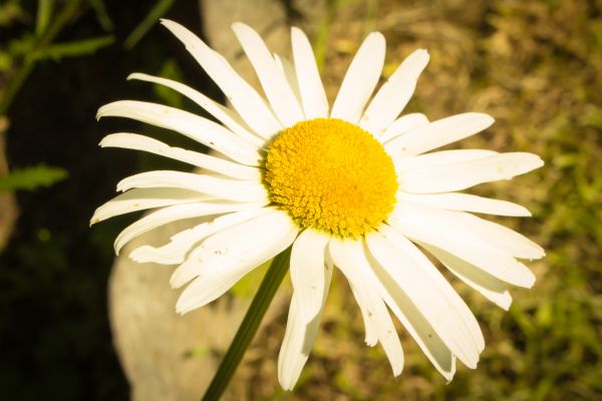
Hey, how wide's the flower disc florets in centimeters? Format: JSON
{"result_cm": 2.0}
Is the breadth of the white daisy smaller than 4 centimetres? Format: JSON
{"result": false}
